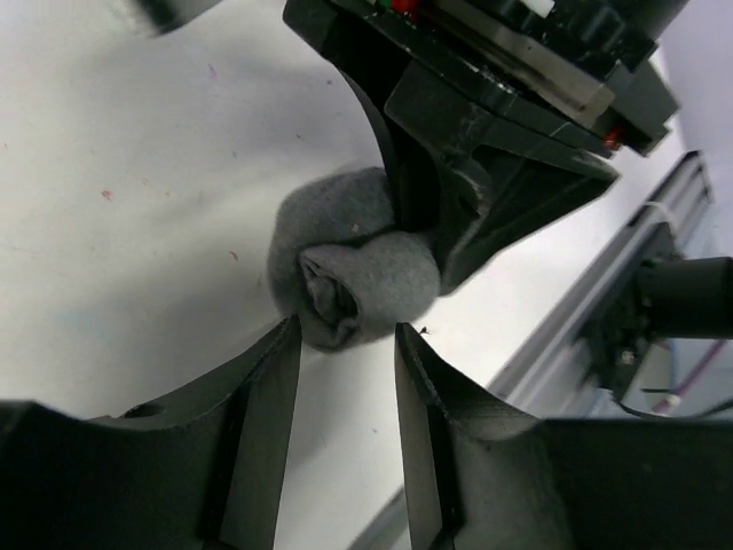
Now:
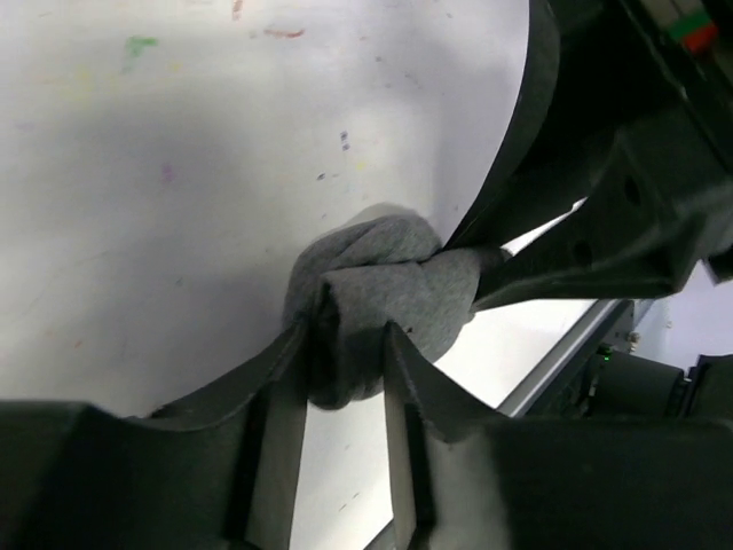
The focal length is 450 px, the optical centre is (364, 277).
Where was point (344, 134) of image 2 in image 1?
hidden
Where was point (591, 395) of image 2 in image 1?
[648, 306]
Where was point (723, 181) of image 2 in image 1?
moved
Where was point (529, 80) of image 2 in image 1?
moved
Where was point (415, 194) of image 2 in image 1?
hidden
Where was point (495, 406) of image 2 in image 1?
[545, 313]
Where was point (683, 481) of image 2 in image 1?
on the gripper
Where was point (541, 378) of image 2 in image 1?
[587, 291]
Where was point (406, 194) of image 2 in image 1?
hidden
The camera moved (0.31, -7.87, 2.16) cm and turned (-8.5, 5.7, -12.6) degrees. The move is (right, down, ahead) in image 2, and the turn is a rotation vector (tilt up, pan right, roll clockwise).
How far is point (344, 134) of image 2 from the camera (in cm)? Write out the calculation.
In image 1: hidden, so can't triangulate
Estimated depth ≈ 15.6 cm
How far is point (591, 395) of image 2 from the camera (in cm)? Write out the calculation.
In image 1: (648, 306)
Lens distortion: small
Without the rotation = (648, 306) rotated by (8.5, -5.7, 12.6) degrees = (582, 293)
Parallax in y = 293 − 395 = -102 px
Pixels from centre = 293 − 277 = 16 px
Depth = (focal length × move down − pixels from centre × move ahead) ÷ parallax = (450 × (-7.87) − 16 × 2.16) ÷ (-102) = (-3541.5 − 34.56) ÷ (-102) = -3576.06 ÷ (-102) = 35.1 cm
